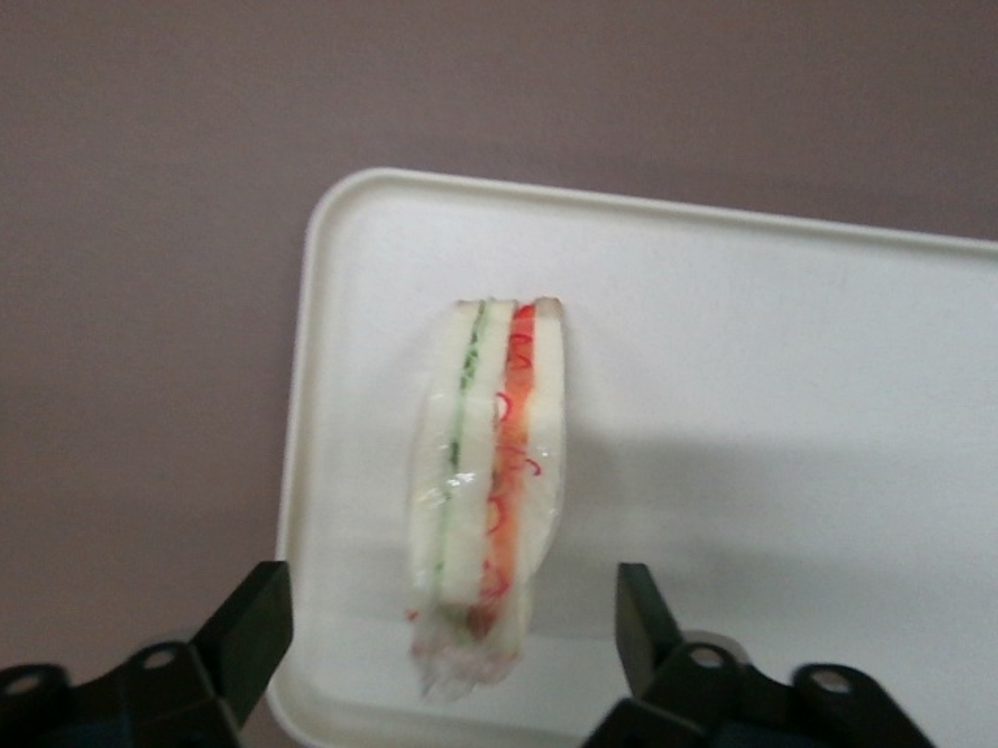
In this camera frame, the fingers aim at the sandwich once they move up.
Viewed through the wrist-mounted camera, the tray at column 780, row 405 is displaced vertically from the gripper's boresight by 2.5cm up.
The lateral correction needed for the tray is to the right.
